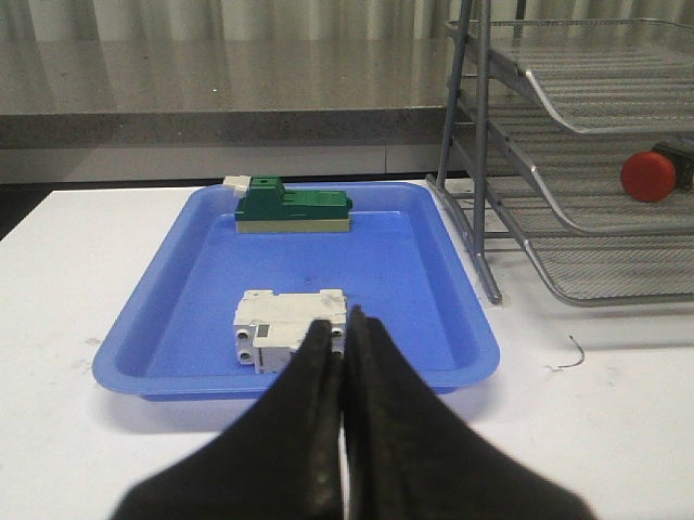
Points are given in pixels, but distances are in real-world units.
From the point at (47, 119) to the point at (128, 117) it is 0.09 m.
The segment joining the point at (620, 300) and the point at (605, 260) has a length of 0.12 m.
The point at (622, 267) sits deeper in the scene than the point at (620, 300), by 0.10 m.
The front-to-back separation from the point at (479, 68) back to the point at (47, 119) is 0.18 m.
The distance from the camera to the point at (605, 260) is 0.49 m.
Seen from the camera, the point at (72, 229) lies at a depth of 0.57 m.
